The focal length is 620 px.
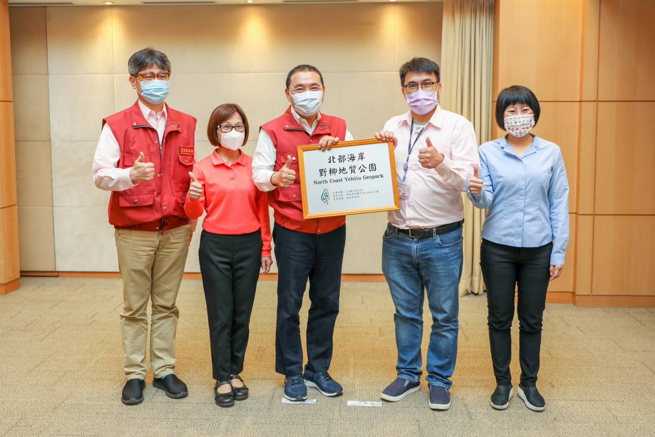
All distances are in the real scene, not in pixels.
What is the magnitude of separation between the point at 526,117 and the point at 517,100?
0.10 m

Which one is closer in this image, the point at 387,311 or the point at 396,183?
the point at 396,183

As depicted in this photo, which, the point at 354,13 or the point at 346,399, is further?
the point at 354,13

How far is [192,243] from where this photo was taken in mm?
5871

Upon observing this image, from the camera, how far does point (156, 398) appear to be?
3268 millimetres

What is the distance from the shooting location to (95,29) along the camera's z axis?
5801mm

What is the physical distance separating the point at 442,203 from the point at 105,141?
66.6 inches

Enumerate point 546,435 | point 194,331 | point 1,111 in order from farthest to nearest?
point 1,111 → point 194,331 → point 546,435

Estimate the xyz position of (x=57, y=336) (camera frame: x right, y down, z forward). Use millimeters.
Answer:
(-1892, 827, 4320)

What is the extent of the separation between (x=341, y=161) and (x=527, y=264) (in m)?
1.05

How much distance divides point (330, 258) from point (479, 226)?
2618 millimetres

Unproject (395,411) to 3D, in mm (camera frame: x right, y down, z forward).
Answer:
(343, 978, 3117)

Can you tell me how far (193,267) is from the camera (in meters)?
6.02

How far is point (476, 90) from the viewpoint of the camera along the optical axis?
534 centimetres

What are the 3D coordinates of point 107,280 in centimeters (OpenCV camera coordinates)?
(-214, 61, 600)

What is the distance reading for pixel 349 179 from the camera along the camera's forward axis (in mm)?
3053

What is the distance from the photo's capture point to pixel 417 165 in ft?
10.0

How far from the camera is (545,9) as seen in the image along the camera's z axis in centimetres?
496

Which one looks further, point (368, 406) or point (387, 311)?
point (387, 311)

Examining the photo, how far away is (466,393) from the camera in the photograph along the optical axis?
3336 mm

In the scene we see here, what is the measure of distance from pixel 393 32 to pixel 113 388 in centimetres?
394

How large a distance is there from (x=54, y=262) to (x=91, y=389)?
3.13 meters

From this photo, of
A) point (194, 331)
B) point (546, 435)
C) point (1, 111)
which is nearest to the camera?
point (546, 435)
